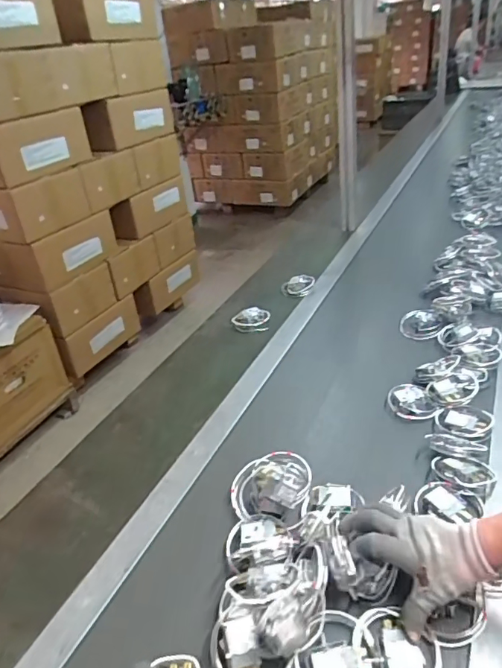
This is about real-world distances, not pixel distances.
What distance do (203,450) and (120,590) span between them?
253 mm

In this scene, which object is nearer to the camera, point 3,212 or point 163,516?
point 163,516

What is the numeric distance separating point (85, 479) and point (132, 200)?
1.871 metres

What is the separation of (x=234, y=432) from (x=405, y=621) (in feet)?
1.240

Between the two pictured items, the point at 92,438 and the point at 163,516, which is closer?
the point at 163,516

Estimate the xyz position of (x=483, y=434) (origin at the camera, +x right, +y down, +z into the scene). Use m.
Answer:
(0.343, 0.148, 0.726)

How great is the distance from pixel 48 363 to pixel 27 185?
0.693 meters

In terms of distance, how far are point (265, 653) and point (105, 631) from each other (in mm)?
176

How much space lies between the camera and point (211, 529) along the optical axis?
65.3 centimetres

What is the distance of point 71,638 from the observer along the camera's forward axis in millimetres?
561

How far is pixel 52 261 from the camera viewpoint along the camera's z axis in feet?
6.259

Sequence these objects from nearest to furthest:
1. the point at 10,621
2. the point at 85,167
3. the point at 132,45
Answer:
the point at 10,621
the point at 85,167
the point at 132,45

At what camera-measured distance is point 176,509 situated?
0.661 m

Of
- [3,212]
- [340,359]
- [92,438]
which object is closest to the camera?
[92,438]

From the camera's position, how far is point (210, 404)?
0.908 m

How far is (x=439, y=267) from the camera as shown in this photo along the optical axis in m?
1.230

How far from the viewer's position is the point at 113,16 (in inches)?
87.31

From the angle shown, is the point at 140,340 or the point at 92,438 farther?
the point at 140,340

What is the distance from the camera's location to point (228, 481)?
2.369 ft

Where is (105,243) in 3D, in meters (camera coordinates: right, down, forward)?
(-0.654, -0.409, 2.185)

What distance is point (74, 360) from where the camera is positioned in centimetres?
209.2

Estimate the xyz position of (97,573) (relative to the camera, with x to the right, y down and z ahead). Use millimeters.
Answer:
(-189, 295, 613)

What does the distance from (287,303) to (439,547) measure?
754mm
